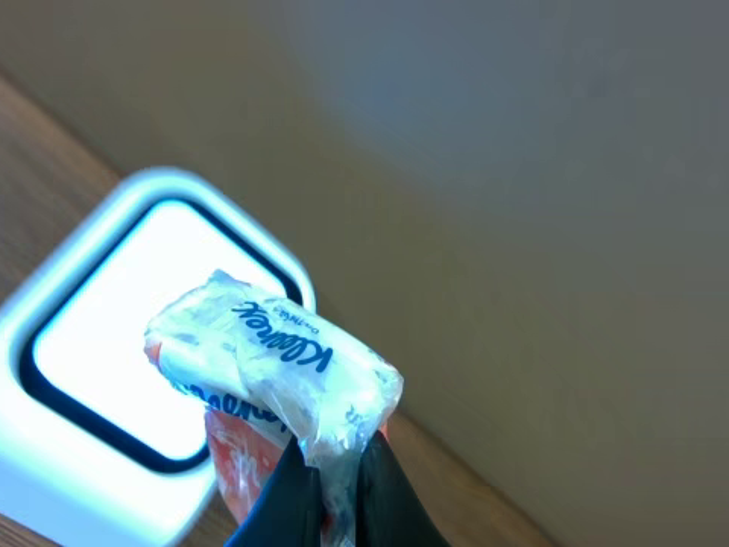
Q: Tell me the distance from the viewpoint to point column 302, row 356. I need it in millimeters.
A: Point column 302, row 356 lies at roughly 92 mm from the camera.
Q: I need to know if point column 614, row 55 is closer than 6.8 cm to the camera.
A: no
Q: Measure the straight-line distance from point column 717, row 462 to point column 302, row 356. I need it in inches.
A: The distance separating point column 717, row 462 and point column 302, row 356 is roughly 11.5 in.
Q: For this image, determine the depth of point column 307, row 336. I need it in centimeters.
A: Point column 307, row 336 is at a depth of 9.8 cm.
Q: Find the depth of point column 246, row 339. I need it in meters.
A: Along the camera's viewing axis, point column 246, row 339 is 0.096 m out.
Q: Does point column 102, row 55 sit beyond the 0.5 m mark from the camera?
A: no
